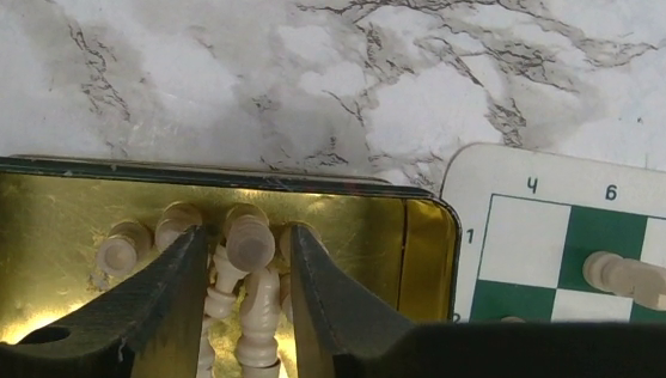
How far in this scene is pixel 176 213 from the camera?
18.8 centimetres

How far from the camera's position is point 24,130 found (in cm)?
19.0

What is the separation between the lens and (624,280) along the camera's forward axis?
0.22 meters

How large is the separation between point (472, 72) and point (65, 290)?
0.19 m

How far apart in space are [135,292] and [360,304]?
0.133ft

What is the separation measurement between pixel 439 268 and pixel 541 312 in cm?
8.6

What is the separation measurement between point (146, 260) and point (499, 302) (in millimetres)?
150

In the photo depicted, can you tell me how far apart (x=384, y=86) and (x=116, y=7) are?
113 mm

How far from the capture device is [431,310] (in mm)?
185

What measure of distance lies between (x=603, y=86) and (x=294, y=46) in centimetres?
13.7

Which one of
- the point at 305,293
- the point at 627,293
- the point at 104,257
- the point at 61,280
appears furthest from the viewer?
the point at 627,293

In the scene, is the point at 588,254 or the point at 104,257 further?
the point at 588,254

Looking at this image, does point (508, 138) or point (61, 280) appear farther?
point (508, 138)

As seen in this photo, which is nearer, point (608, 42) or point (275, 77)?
point (275, 77)

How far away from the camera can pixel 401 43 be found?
0.22 m

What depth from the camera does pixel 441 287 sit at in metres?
0.18

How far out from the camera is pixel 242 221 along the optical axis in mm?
167

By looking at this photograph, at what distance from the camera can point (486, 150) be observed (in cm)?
22.8

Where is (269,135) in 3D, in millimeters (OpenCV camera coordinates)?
(-27, -22, 210)

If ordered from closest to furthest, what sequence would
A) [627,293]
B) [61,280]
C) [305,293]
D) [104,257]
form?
[305,293]
[104,257]
[61,280]
[627,293]

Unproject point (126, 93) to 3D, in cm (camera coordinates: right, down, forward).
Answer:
(-8.3, -3.8, 19.7)

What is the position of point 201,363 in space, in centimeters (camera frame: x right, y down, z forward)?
(-4.9, 6.5, 19.0)

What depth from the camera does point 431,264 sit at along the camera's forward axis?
19.0 centimetres
